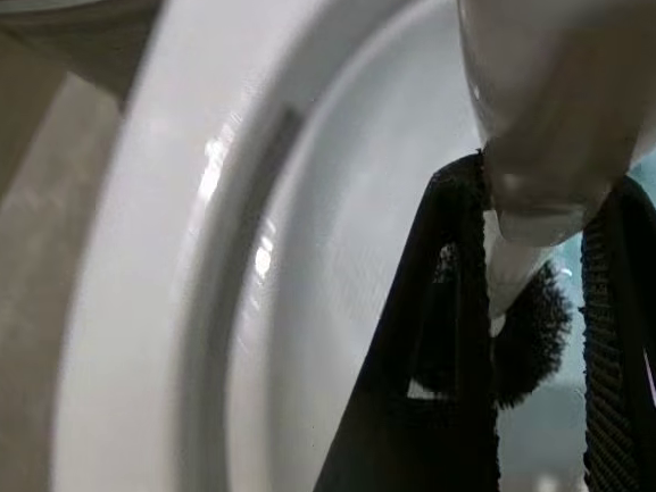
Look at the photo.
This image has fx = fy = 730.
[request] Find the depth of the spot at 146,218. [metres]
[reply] 0.288
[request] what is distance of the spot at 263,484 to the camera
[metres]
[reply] 0.339
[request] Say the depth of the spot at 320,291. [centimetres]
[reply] 38.0
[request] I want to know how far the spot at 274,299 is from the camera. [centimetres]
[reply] 34.9
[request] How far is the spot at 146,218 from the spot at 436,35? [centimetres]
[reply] 15.8
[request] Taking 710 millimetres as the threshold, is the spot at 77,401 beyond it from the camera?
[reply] No.
